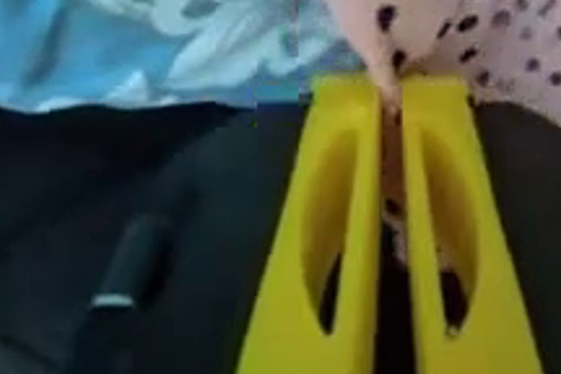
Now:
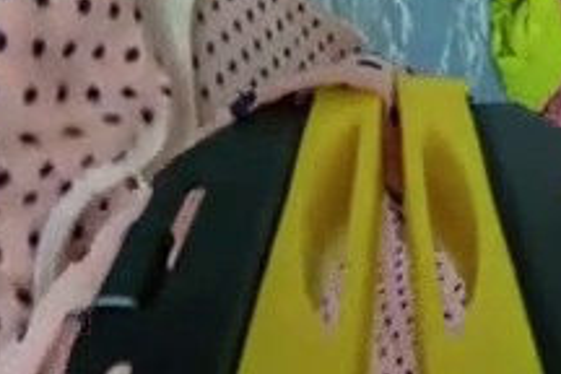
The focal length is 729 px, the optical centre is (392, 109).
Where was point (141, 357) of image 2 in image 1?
on the gripper
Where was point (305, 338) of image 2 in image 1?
moved
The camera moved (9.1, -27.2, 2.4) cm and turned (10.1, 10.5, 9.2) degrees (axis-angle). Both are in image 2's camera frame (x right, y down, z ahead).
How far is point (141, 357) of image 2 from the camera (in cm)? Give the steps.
Match in image 1: it moves with the camera, so can't triangulate
Depth by eye ≈ 7.5 cm
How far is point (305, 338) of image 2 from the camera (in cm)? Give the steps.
Match in image 1: it moved, so can't triangulate
Depth by eye ≈ 7.9 cm
